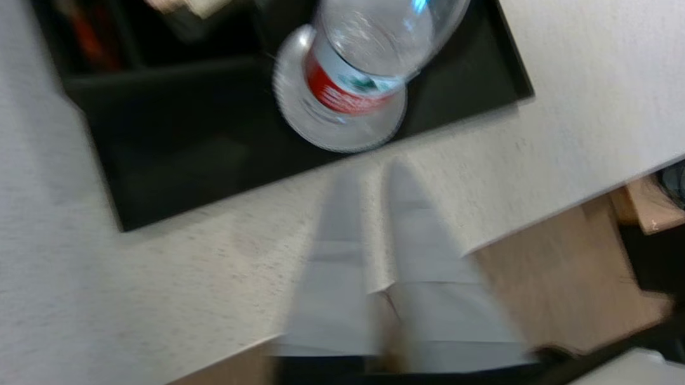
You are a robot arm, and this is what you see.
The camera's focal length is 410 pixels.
The depth of the spot at column 117, row 155 is 29.2 cm.
The segment joining the spot at column 37, row 66 and the spot at column 129, row 274 has a length of 16.3 cm.
From where the picture was taken, the spot at column 101, row 185 is about 29.0 cm away.
The depth of the spot at column 37, row 66 is 29.2 cm.
Relative to the camera, the spot at column 560, row 237 sits at a depth of 135.7 cm.
Of the spot at column 416, row 111 and the spot at column 129, row 274, nearest the camera position is the spot at column 129, row 274.
From the lens, the spot at column 7, row 293 is about 26.4 cm away.
